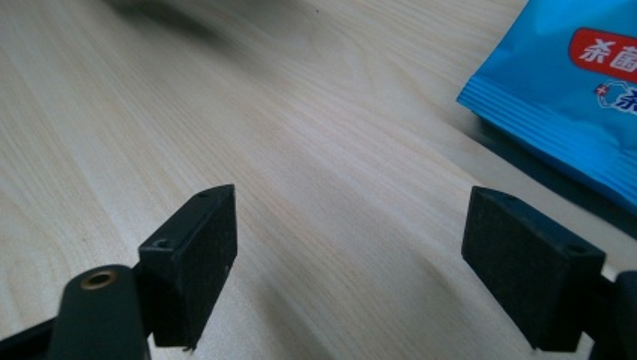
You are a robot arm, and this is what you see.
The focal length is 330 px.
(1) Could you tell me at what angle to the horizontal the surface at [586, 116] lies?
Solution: Approximately 59°.
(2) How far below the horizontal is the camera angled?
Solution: Approximately 57°.
